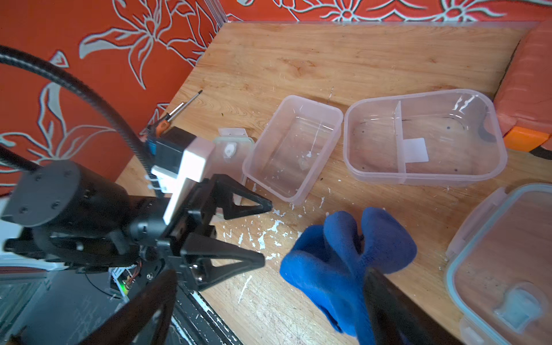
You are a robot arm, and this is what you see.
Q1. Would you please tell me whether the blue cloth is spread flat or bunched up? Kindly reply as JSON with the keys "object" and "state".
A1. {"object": "blue cloth", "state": "bunched up"}

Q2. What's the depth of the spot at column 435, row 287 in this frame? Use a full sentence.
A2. The camera is separated from the spot at column 435, row 287 by 273 millimetres.

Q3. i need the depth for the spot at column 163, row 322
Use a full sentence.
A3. Relative to the camera, the spot at column 163, row 322 sits at a depth of 85 millimetres.

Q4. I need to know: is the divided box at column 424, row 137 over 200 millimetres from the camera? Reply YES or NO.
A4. YES

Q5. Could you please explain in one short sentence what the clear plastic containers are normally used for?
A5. They are normally used for storing and organising small items or food.

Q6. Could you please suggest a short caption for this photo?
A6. Robot gripper above a wooden tabletop

